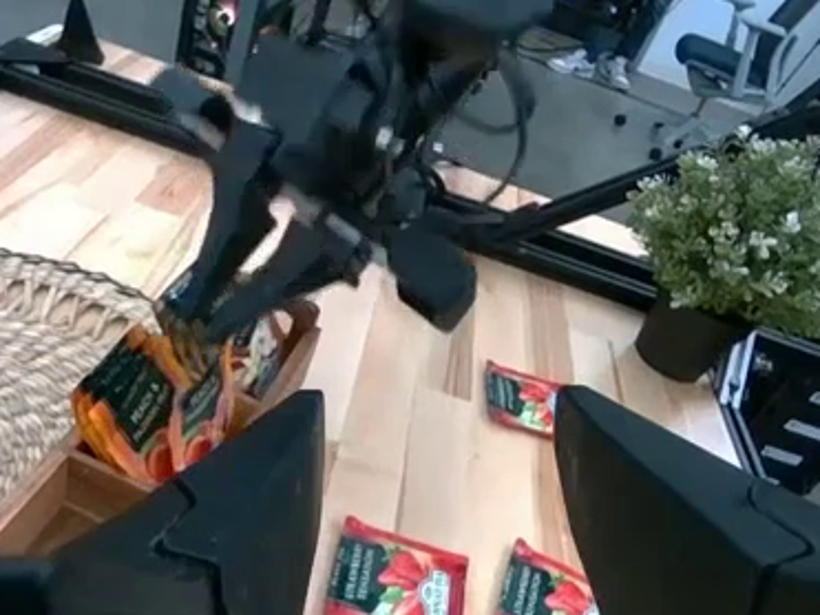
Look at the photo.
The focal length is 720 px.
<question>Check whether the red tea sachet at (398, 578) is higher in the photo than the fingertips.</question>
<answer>No.</answer>
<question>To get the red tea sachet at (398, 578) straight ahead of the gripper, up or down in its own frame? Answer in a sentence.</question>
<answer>For pointing at the red tea sachet at (398, 578), the required vertical shift in the gripper frame is down.</answer>
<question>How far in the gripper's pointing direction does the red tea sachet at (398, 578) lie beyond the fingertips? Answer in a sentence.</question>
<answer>The gripper's remaining advance to be level with the red tea sachet at (398, 578) is 8.6 inches.</answer>
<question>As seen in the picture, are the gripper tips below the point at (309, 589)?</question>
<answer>No.</answer>
